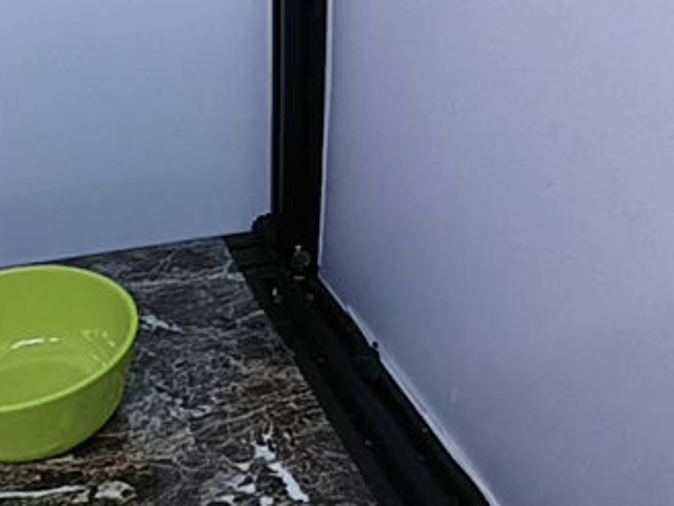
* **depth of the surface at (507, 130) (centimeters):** 30.8
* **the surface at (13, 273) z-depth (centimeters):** 32.4
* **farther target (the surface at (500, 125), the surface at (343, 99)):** surface at (343, 99)
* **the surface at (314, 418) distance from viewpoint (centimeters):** 32.3
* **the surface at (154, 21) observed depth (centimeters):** 43.8
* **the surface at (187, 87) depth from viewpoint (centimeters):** 46.8
